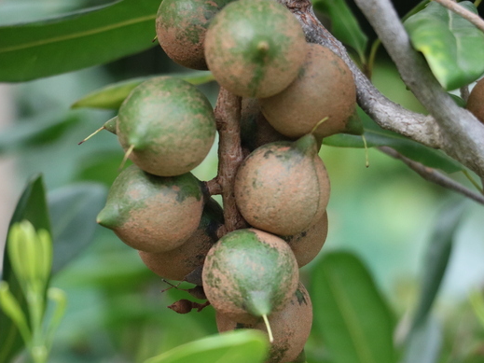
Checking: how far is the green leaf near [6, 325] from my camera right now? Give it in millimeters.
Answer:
418 mm
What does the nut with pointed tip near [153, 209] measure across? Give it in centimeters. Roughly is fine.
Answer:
3 cm
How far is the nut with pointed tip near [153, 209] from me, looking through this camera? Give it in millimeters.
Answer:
318 mm
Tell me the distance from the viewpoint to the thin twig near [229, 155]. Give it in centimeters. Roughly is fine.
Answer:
33 cm
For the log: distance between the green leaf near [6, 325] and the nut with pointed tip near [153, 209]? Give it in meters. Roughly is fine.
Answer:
0.13 m
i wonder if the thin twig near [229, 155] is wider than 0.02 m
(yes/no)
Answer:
No
